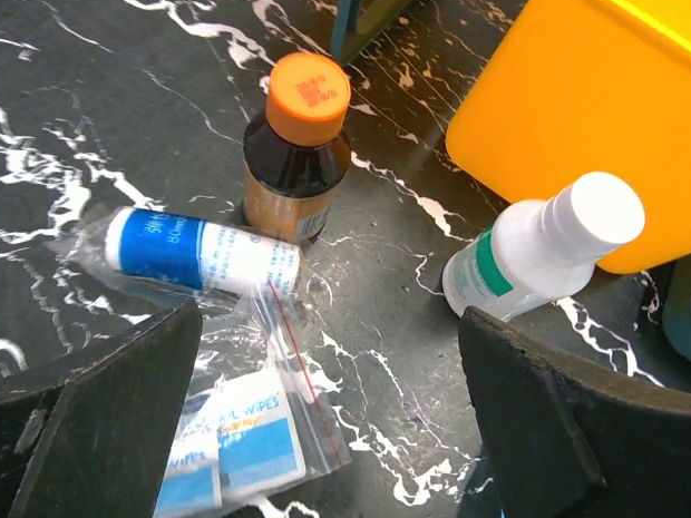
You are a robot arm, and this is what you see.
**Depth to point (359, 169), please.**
Approximately 0.260m.

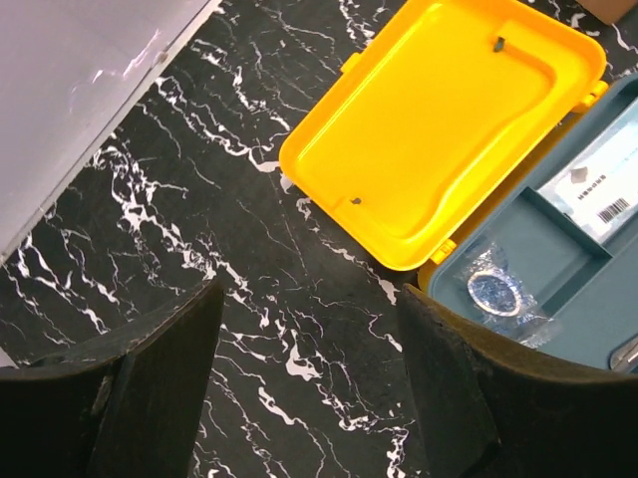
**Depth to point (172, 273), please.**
Approximately 0.444m.

